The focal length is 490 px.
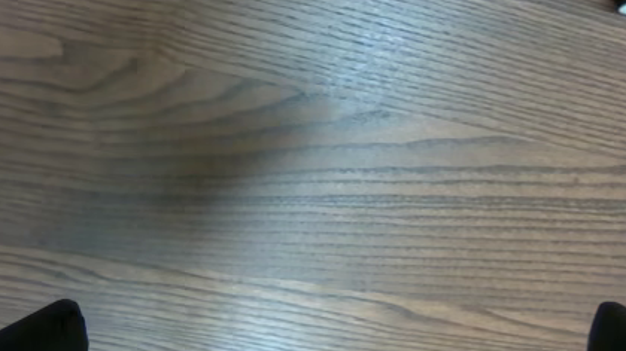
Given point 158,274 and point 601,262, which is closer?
point 158,274

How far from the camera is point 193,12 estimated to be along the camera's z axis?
26.7 cm

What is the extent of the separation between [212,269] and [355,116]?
131 mm

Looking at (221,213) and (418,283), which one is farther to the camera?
(418,283)

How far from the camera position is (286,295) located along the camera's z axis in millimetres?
318

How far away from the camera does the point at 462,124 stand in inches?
11.87

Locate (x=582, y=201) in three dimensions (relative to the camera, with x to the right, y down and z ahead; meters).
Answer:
(0.185, 0.018, 0.326)

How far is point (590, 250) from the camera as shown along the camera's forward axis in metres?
0.337

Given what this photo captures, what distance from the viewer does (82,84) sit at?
10.64 inches

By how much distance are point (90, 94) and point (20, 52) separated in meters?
0.041

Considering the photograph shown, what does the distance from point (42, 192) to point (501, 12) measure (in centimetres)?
29.1

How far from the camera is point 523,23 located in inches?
11.38

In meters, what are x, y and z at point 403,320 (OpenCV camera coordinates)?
(0.062, 0.100, 0.334)

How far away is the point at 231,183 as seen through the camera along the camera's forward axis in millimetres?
295

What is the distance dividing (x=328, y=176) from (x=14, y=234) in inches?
7.38

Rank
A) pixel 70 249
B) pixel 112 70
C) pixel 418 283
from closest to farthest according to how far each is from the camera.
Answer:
pixel 112 70 → pixel 70 249 → pixel 418 283

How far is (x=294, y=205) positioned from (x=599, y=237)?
0.716ft

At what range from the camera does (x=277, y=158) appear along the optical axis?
29.4 cm

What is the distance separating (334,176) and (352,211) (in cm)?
2.7

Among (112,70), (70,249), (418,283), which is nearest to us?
(112,70)

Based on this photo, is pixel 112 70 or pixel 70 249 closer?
pixel 112 70

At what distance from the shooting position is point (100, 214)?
0.954 ft

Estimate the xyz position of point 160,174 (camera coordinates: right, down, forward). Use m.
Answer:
(-0.090, -0.001, 0.288)
